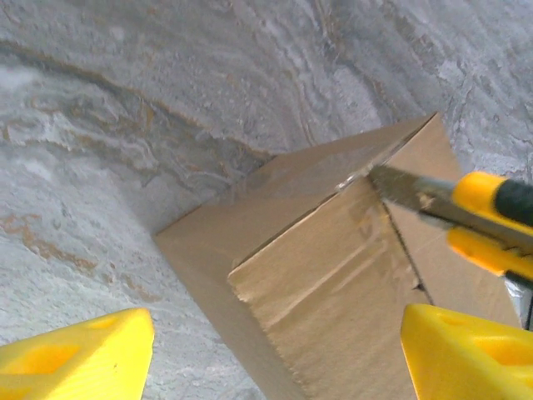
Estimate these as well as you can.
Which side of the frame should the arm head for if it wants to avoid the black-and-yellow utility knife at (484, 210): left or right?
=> Left.
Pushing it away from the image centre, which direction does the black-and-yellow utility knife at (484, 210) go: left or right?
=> Right.
